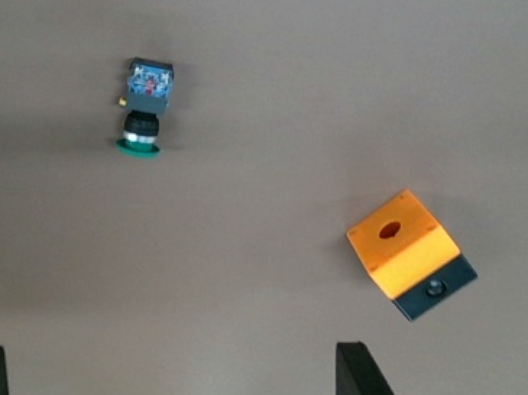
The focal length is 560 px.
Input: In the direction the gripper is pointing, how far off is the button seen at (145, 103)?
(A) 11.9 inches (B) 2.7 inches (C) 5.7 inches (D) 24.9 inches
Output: A
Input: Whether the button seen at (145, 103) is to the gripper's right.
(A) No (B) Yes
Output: A
